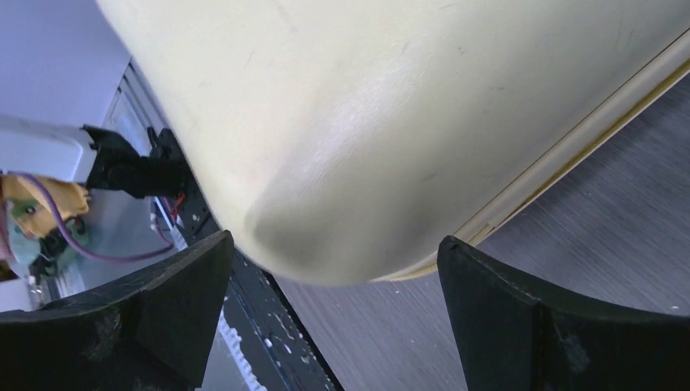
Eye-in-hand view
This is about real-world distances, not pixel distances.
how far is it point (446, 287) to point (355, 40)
0.099 metres

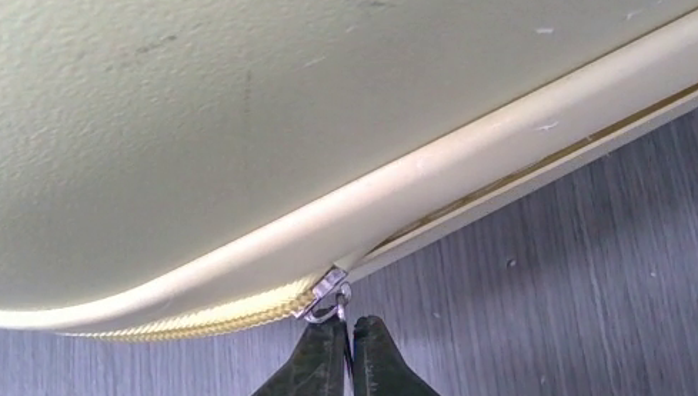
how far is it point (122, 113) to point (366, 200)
0.045 metres

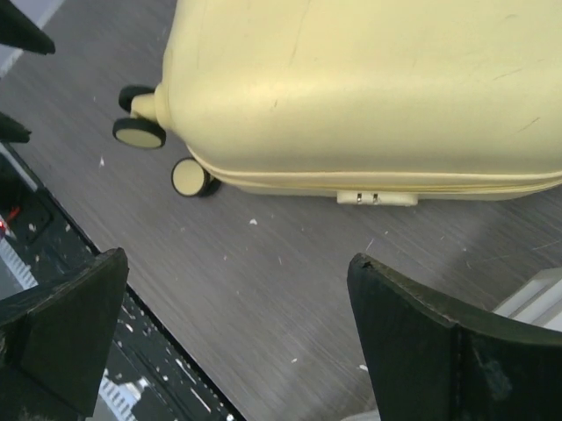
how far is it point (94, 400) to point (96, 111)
0.610 metres

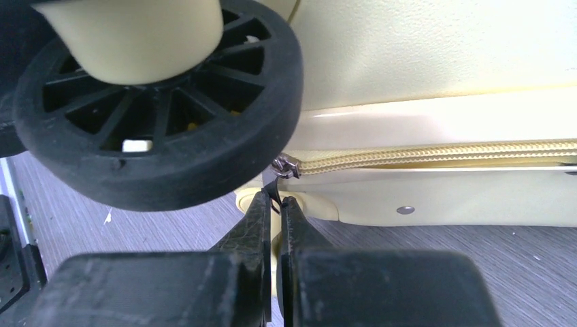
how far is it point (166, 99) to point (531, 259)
0.283 metres

